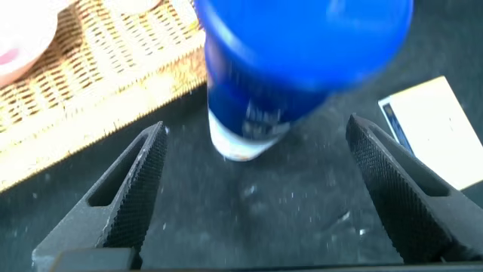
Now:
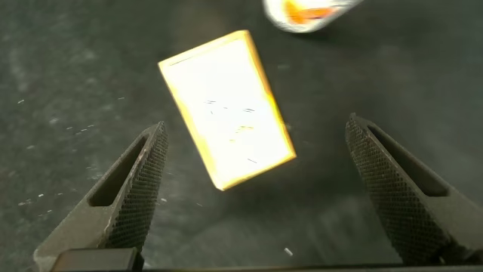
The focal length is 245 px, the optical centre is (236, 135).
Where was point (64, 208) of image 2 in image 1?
[311, 206]
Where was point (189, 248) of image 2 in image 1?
hidden
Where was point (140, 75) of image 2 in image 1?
[364, 106]
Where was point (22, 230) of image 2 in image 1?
[281, 221]
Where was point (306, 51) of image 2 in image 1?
[480, 94]
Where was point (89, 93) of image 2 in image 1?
[330, 117]
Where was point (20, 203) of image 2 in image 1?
[281, 198]
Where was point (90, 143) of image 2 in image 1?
[330, 154]
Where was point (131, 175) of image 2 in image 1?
on the gripper
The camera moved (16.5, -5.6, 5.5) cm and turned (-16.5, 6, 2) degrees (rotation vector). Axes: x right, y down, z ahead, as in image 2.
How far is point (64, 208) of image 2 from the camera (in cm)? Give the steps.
In image 1: (311, 206)
Lens distortion: small
Corrected for the turn = (311, 206) rotated by (16.5, -6, -2) degrees = (282, 131)
Disparity in x = 282 − 64 = 218 px
Pixels from centre = 282 − 236 = 46 px
Depth = (focal length × move right − pixels from centre × move ahead) ÷ disparity = (245 × 16.5 − 46 × 5.5) ÷ 218 = (4042.5 − 253) ÷ 218 = 3789.5 ÷ 218 = 17.4 cm
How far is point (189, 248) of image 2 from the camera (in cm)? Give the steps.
In image 1: hidden, so can't triangulate
Depth by eye ≈ 19.0 cm
